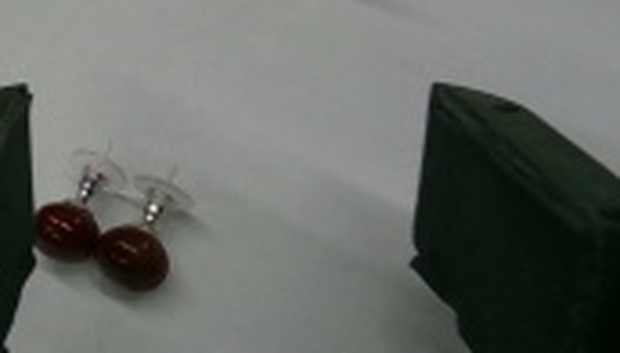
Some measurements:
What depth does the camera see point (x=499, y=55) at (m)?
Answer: 0.142 meters
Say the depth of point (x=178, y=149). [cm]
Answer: 13.3 centimeters
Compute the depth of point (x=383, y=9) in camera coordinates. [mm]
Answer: 146 millimeters
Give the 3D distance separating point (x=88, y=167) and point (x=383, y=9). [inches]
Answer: 2.4 inches
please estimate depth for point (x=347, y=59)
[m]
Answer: 0.141 meters
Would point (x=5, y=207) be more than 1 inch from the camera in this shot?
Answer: yep
